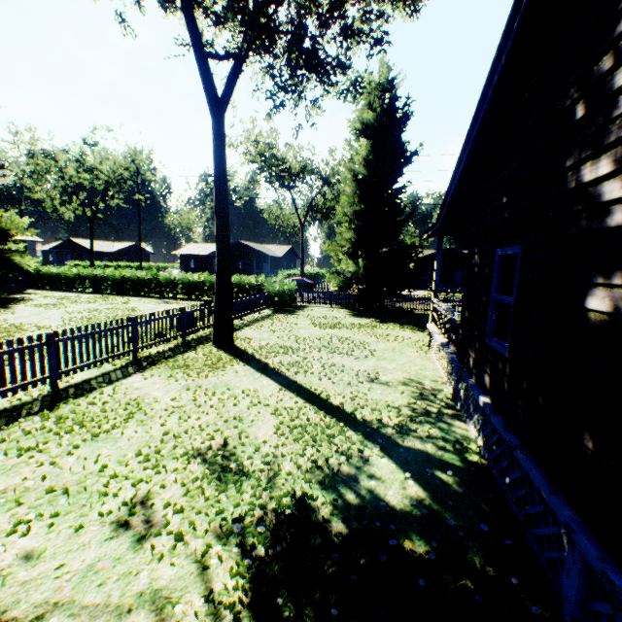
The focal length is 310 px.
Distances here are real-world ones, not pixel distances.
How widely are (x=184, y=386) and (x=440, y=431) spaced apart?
6.09 metres

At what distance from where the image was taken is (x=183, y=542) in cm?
353

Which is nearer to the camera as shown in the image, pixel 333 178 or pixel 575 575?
pixel 575 575

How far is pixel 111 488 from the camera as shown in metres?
4.32

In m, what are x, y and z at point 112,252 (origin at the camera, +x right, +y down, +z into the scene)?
(-41.54, -12.29, 65.00)

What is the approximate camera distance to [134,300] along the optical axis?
2375 cm

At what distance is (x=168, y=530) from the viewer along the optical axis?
3.69 m

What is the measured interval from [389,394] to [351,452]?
2947 mm

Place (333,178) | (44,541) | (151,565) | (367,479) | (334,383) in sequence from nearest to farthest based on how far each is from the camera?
1. (151,565)
2. (44,541)
3. (367,479)
4. (334,383)
5. (333,178)

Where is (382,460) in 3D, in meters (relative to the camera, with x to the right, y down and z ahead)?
(1.17, 2.45, 5.11)

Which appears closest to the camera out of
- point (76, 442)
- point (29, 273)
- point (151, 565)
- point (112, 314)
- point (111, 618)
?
point (111, 618)

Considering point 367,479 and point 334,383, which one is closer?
point 367,479

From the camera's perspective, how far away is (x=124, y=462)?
4871 millimetres

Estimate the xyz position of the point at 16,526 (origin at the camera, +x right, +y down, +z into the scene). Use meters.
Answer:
(-3.46, 2.52, 3.65)

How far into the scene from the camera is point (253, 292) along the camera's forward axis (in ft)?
80.8

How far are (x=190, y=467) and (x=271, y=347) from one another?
716cm

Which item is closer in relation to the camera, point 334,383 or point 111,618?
point 111,618

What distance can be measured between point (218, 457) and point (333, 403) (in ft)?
9.78

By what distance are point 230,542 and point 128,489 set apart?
1.79m

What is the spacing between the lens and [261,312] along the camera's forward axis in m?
20.4

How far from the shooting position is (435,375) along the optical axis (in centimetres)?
945

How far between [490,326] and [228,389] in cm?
594

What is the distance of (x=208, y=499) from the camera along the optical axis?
4176 mm
